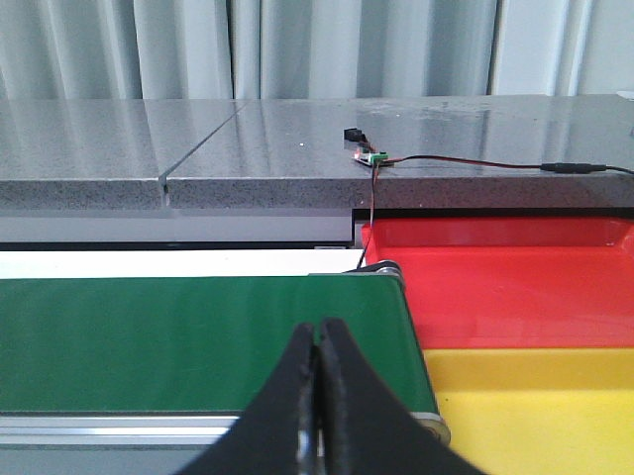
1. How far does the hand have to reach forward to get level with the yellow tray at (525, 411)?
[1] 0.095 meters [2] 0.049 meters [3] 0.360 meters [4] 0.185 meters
[4]
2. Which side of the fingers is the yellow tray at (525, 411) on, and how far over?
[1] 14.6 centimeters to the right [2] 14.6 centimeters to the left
[1]
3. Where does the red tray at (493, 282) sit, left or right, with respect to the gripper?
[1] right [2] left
[1]
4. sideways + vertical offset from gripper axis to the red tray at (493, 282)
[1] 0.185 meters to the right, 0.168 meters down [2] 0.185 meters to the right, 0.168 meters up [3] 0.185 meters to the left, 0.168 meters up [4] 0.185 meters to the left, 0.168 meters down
[1]
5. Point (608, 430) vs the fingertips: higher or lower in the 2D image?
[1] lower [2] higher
[1]
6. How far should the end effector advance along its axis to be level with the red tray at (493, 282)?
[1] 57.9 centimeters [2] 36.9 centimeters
[2]
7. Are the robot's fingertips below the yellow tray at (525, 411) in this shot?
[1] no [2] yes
[1]
